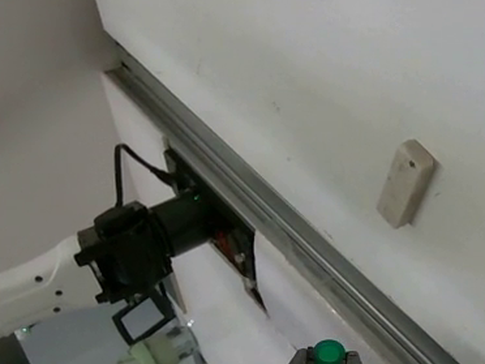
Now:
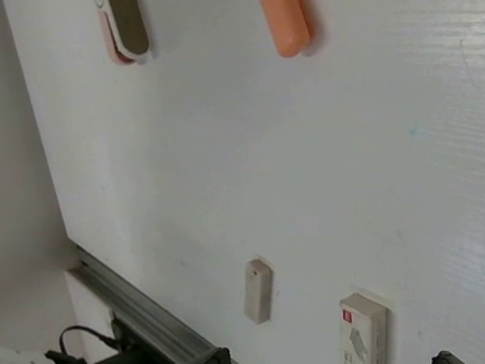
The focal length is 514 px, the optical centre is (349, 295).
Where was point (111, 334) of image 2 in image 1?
[164, 166]
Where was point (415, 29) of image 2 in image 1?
out of view
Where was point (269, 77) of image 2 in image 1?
out of view
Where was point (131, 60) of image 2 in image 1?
out of view
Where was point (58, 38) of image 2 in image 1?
out of view
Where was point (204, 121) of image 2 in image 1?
out of view
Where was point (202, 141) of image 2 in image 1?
out of view
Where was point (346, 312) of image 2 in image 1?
out of view
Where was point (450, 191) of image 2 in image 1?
out of view
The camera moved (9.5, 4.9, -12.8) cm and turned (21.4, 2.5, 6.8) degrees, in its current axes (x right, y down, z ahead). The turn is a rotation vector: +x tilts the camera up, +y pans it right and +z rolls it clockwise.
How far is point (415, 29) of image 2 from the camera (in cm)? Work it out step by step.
Match in image 1: out of view, so can't triangulate
Depth by eye ≈ 24.7 cm
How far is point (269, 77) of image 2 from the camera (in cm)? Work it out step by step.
Match in image 1: out of view, so can't triangulate
Depth by eye ≈ 33.5 cm
